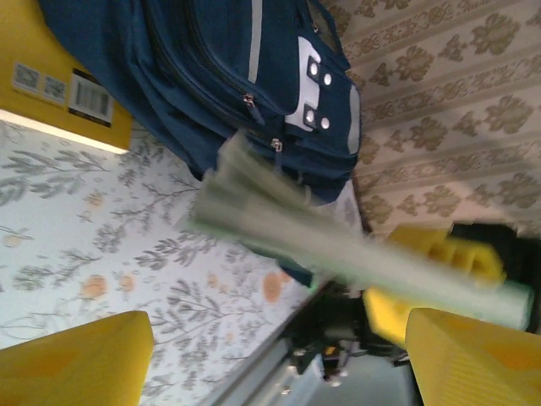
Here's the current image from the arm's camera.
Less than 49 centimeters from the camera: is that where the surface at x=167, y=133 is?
Yep
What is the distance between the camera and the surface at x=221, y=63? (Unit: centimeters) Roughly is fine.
It's 25 centimeters away.
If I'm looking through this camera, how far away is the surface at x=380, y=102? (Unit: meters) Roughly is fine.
About 0.69 meters from the camera.
